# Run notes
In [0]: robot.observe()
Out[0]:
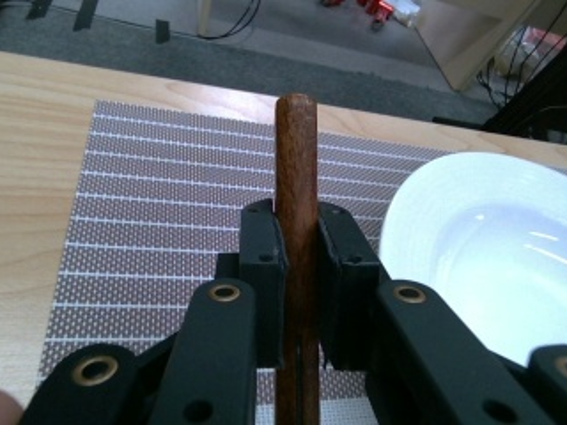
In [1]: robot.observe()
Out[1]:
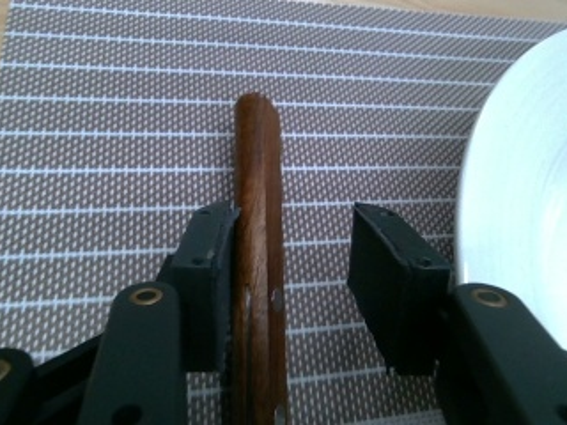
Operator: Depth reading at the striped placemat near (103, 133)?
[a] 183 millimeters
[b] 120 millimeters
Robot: b
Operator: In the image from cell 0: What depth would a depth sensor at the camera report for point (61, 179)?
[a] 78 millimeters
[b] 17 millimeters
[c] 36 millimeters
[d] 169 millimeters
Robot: d
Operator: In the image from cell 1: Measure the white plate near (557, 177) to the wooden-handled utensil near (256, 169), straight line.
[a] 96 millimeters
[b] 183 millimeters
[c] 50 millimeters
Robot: a
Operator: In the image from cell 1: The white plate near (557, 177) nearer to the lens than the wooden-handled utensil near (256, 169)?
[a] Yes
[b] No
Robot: b
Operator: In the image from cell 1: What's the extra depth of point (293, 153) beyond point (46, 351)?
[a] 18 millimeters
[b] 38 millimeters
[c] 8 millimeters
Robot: b
